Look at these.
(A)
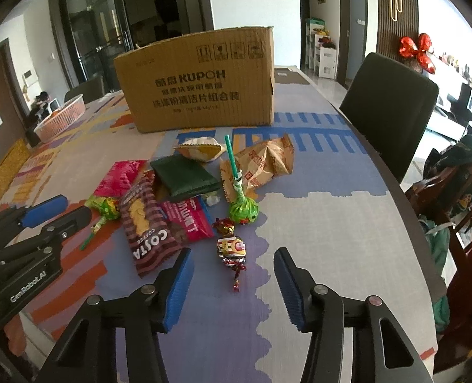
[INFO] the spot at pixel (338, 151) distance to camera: 233 millimeters
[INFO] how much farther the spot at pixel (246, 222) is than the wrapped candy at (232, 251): 22 millimeters
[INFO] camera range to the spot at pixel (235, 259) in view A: 136 millimeters
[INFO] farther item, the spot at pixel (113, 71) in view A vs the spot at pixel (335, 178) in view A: the spot at pixel (113, 71) in view A
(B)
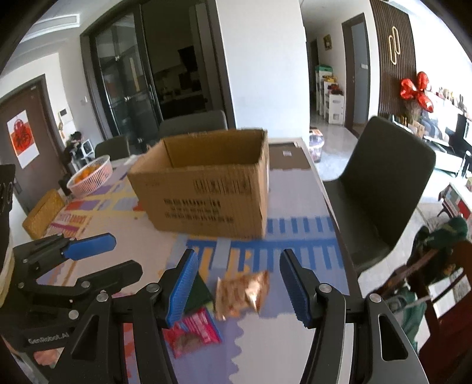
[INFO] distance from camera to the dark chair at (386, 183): 466 millimeters
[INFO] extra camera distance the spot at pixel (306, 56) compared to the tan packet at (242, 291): 703 millimeters
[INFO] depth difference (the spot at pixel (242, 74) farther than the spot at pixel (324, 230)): 780 millimeters
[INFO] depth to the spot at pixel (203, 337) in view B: 184 millimeters
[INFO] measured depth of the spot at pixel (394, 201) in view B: 430 millimeters
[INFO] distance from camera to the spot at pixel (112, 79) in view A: 1365 millimeters
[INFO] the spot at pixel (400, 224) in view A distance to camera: 151 millimeters
